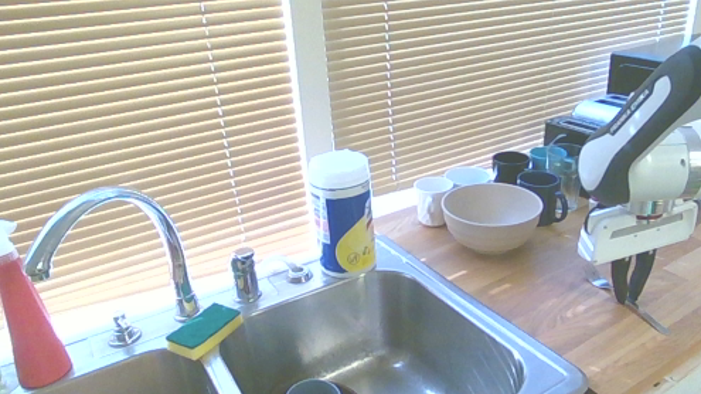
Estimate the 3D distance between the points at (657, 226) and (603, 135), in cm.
25.5
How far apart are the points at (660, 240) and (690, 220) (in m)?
0.06
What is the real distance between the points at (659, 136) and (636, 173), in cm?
7.9
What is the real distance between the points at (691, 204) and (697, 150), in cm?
20.2
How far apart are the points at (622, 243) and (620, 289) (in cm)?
9.4
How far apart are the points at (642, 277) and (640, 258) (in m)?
0.03
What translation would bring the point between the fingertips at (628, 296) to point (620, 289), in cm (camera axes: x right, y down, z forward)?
-2.4, -1.6, -2.8
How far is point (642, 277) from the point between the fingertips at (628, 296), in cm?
4.3
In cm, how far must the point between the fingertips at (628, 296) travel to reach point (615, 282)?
4.5
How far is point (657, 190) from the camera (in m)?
0.68
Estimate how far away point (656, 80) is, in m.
0.58
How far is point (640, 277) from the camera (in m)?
0.89
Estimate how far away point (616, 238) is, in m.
0.82
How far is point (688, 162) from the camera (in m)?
0.67
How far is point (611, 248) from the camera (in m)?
0.82
